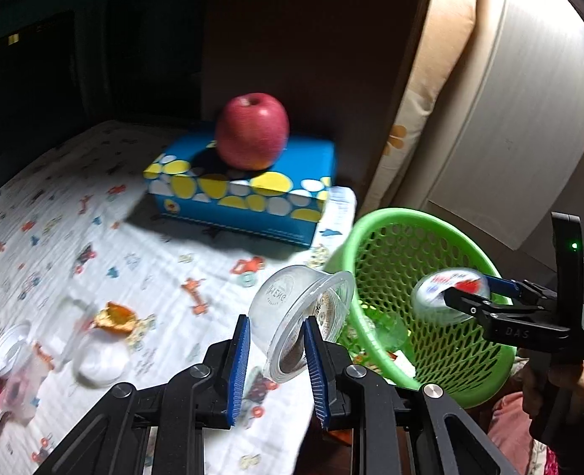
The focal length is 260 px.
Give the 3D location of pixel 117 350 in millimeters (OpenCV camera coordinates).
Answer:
(-176, 111, 200)

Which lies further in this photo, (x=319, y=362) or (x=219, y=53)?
(x=219, y=53)

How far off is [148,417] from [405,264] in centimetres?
41.1

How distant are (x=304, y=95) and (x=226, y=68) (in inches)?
5.15

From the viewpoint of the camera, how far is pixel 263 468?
15.1 cm

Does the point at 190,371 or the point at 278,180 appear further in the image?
the point at 278,180

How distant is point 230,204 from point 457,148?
540mm

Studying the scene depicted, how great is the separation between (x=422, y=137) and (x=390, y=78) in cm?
54.0

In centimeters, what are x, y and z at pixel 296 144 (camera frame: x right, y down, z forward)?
(0.8, -12.7, 33.8)

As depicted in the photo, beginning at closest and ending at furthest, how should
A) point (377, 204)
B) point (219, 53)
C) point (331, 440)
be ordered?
point (219, 53), point (331, 440), point (377, 204)

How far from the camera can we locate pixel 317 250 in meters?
0.33

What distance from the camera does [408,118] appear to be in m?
0.57

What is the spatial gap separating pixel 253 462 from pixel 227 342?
15.9cm

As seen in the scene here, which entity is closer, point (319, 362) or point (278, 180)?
point (319, 362)

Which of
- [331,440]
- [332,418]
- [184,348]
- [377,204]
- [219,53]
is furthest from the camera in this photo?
[377,204]

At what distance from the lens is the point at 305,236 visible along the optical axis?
1.027 ft

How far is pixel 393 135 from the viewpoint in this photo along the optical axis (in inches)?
24.07

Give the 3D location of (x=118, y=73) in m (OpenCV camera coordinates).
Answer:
(-0.459, -0.469, 0.485)

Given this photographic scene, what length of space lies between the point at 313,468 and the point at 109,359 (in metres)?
0.70

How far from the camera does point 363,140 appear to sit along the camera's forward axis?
359mm

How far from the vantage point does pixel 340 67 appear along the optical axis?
0.29 metres

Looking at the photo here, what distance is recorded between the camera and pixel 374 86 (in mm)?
298

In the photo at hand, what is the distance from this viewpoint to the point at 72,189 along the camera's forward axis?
0.36 meters
